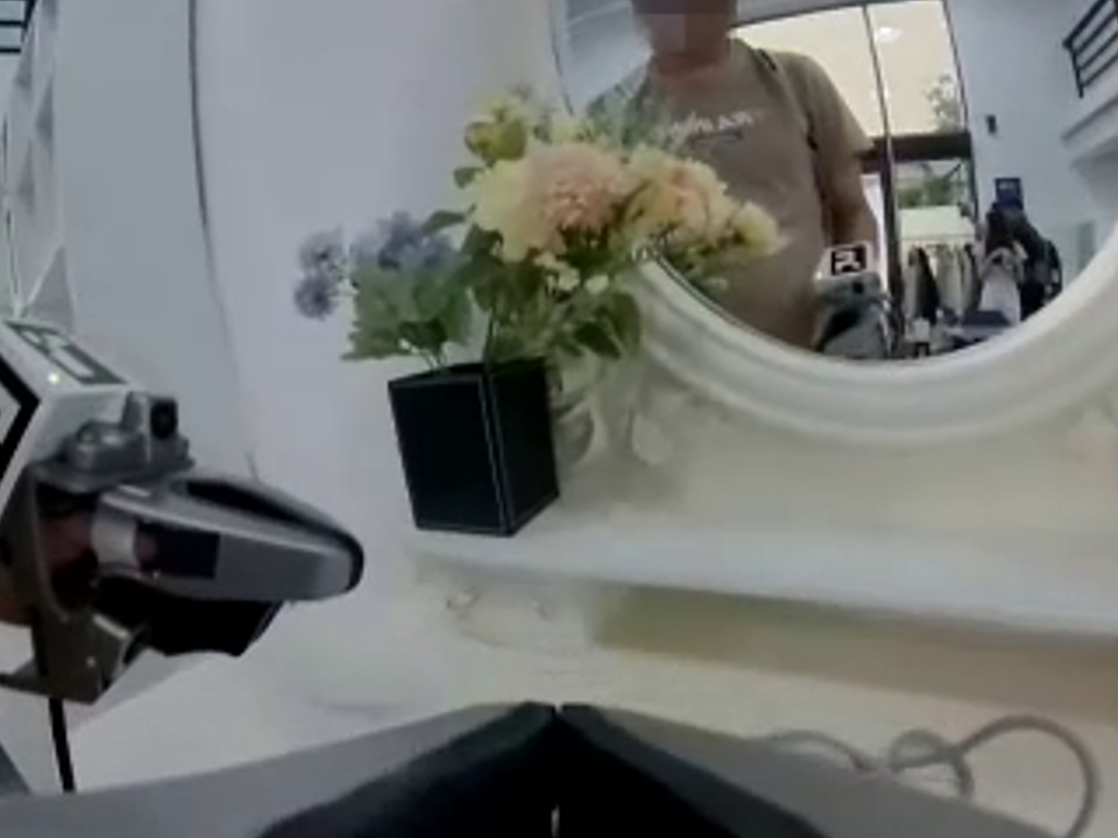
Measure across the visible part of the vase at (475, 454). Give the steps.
Actual span ≈ 12.0 cm
Edge pixels: (467, 364), (482, 531)
Span in the image = √((482 − 467)² + (531 − 364)²) = 168 px
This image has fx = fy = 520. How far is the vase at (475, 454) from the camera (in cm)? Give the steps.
Distance from the camera = focal length × actual span ÷ span in the image = 520 × 12.0 ÷ 168 = 37.1 cm
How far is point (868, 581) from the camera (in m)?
0.257
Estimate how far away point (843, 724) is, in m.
0.262
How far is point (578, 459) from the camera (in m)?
0.450
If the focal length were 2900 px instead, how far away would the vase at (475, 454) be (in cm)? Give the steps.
Distance from the camera = focal length × actual span ÷ span in the image = 2900 × 12.0 ÷ 168 = 207.1 cm
